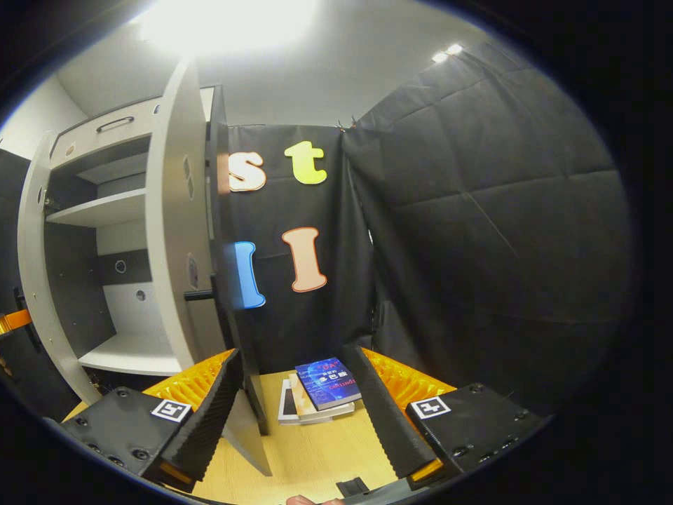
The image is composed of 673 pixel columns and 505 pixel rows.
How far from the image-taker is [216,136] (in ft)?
1.148

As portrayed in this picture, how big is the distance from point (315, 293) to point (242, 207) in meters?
0.549

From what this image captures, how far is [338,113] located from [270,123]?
1.469 ft

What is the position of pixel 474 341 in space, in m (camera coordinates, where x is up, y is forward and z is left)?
(-0.328, 0.601, -0.482)

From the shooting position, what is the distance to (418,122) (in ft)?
2.191

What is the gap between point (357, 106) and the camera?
114.3 cm

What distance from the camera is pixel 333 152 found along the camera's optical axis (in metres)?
1.105

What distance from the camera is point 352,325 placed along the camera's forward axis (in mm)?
1045

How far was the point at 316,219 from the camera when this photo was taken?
1033 mm

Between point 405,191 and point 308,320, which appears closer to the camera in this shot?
point 405,191

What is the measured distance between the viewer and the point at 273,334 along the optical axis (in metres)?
0.914

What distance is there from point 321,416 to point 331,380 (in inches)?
5.79

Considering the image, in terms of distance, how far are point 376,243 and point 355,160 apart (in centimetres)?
47.0

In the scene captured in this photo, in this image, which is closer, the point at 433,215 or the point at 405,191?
the point at 433,215

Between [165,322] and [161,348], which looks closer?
[165,322]

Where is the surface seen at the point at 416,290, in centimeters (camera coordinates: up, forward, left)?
(-16.7, 84.6, -32.0)

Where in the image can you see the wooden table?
[323,449]

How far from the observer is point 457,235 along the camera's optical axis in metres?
0.637
